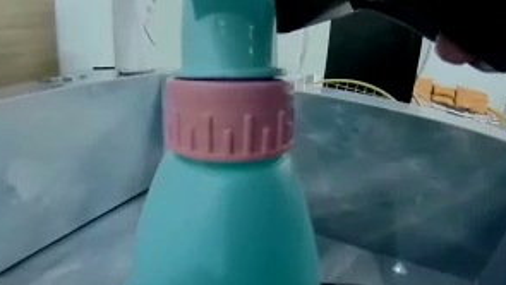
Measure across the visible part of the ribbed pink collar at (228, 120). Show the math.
True size ≈ 1.6 cm
Opposite edges: (228, 81), (228, 162)
Apparent size = 162 − 81 = 81 px
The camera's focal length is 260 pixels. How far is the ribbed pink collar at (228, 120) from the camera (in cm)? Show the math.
Distance = focal length × true size ÷ apparent size = 260 × 1.6 ÷ 81 = 5.1 cm
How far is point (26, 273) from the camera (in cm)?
17.9
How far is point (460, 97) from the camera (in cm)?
274.9
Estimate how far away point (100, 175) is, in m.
0.244
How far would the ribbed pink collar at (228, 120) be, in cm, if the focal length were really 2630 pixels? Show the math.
Distance = focal length × true size ÷ apparent size = 2630 × 1.6 ÷ 81 = 52.0 cm
